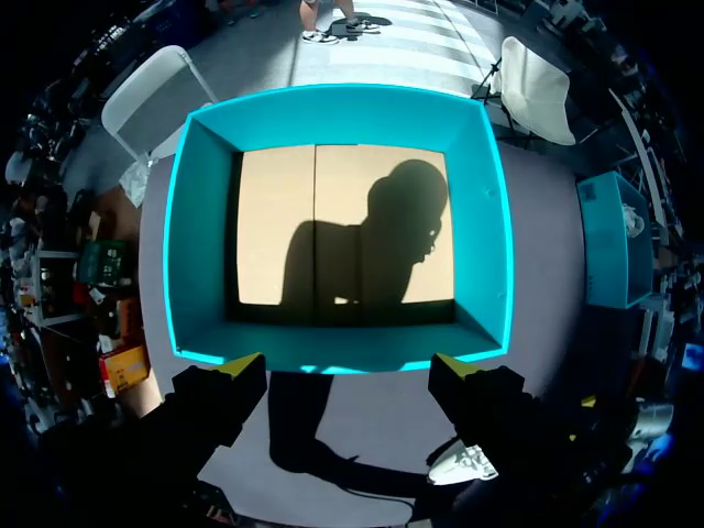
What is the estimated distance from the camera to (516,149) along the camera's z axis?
1.119ft

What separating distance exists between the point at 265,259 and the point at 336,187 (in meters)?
0.15

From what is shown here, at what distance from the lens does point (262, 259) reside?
33.1 centimetres

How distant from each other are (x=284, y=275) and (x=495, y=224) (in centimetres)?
28.6

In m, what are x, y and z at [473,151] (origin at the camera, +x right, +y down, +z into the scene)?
(0.159, -0.152, 0.240)

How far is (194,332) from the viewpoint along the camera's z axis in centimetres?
23.9

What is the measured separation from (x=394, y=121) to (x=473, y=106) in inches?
4.31

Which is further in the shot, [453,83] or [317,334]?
[453,83]

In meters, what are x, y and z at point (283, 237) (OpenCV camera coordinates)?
(-0.098, -0.048, 0.330)

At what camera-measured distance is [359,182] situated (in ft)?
1.09

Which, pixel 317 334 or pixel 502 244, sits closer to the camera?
pixel 502 244

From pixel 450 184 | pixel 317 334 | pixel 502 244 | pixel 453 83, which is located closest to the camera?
pixel 502 244

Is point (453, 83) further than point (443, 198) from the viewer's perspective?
Yes

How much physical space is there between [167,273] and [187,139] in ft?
0.54

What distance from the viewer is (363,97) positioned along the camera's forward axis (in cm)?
21.5

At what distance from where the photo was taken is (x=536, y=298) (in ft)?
1.12

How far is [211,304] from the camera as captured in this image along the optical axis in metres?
0.29

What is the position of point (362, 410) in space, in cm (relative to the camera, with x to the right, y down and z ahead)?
(2.1, 23.7, 33.9)

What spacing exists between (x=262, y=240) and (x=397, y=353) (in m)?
0.25

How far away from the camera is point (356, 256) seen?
33.3 cm

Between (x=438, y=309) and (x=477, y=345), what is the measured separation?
11.7 centimetres

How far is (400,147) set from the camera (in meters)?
0.33

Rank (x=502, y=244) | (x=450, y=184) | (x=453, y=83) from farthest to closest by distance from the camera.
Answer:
(x=453, y=83), (x=450, y=184), (x=502, y=244)
